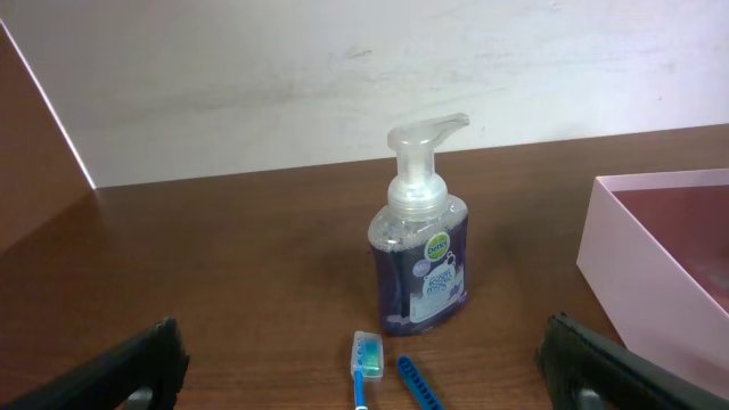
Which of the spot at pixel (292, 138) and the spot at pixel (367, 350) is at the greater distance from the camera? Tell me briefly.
The farther one is the spot at pixel (292, 138).
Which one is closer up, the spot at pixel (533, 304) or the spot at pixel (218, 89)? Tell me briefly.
The spot at pixel (533, 304) is closer to the camera.
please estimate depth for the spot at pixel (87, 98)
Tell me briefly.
Looks like 0.600m.
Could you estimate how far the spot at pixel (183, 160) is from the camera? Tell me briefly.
Depth: 0.650m.
